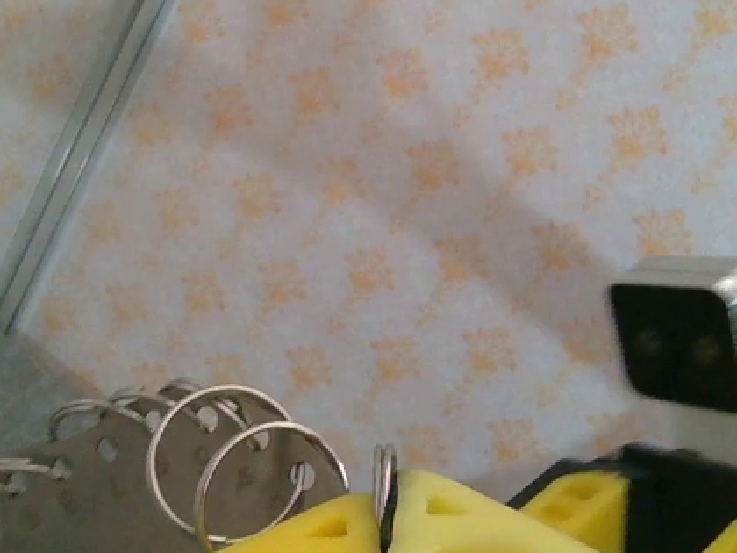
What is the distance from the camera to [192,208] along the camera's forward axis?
73.8cm

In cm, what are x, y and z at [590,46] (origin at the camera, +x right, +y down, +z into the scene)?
(19.9, -20.6, 60.8)

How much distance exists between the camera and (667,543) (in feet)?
0.71

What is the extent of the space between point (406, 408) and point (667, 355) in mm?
511

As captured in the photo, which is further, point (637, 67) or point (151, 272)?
point (151, 272)

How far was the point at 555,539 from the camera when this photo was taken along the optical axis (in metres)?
0.07

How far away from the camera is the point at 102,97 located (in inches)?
28.42

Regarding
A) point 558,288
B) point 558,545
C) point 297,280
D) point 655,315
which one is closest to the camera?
point 558,545

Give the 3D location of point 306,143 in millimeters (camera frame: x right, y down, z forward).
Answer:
(-63, -135, 694)

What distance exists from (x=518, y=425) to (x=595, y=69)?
1.130 ft

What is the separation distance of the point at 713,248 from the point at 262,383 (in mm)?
466

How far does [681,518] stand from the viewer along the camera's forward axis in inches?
8.41

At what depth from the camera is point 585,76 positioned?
61.3 cm

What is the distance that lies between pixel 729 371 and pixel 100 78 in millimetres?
684

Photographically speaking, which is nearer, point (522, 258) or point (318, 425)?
point (522, 258)

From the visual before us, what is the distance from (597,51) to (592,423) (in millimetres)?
346

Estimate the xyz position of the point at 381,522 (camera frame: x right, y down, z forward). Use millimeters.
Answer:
(2, 28, 79)

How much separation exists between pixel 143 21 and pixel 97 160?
0.528 ft

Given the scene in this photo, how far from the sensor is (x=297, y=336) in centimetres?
72.8

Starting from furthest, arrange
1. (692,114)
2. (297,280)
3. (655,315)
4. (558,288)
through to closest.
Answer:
(297,280)
(558,288)
(692,114)
(655,315)

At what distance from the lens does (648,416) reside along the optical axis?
0.65 meters

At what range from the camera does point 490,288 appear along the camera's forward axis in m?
0.67

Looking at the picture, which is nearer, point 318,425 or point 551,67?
point 551,67
